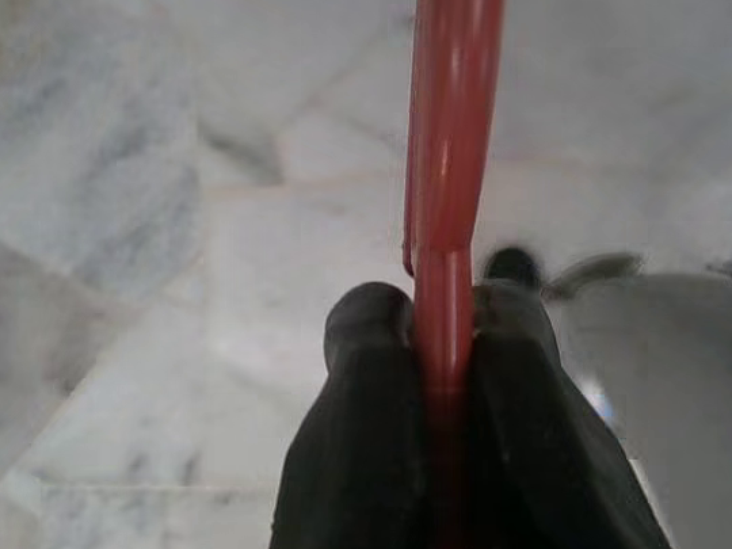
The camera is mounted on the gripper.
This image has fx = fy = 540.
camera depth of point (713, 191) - 0.572 metres
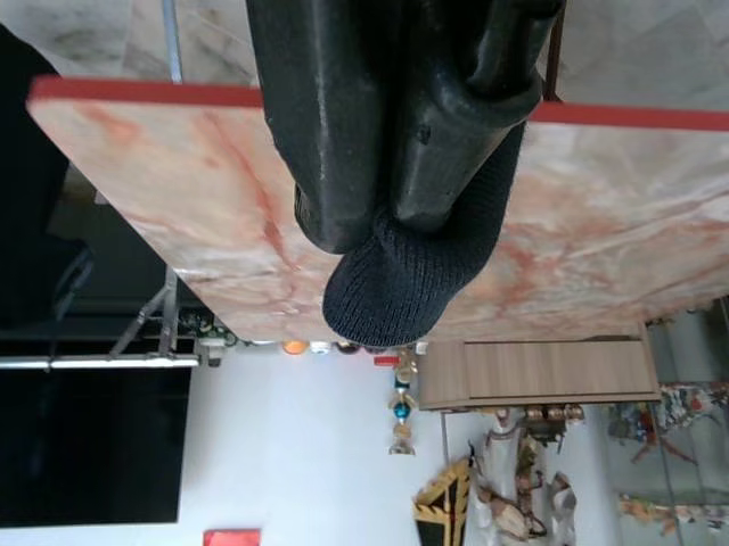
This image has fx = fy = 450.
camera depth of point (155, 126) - 0.252 metres
